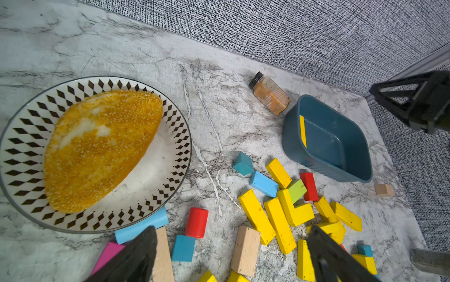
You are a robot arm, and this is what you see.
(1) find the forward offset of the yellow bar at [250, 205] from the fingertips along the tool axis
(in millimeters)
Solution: 146 mm
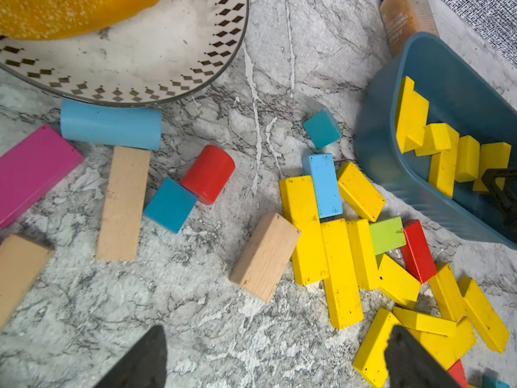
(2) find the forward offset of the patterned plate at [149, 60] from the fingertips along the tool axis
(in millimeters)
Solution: 181 mm
